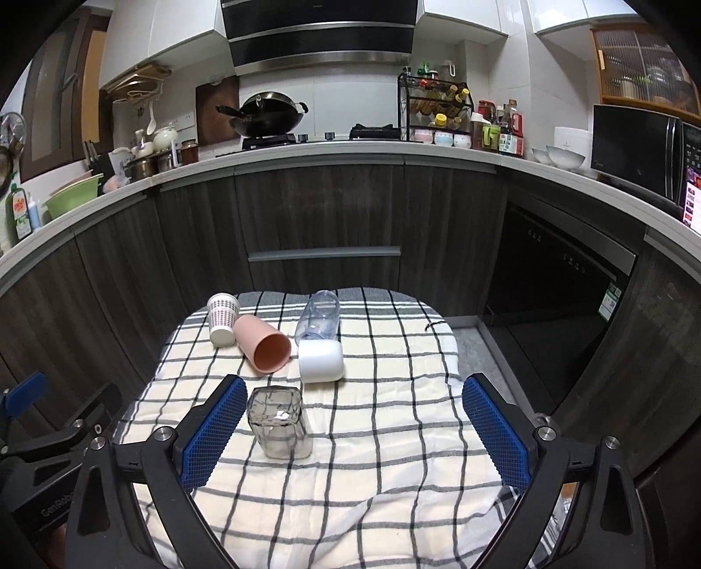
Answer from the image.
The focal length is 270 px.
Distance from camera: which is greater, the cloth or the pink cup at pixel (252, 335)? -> The pink cup.
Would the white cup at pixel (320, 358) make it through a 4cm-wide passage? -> No.
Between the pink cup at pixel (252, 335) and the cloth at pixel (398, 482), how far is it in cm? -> About 31.3cm.
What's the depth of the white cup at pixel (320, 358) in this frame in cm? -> About 38.9cm.
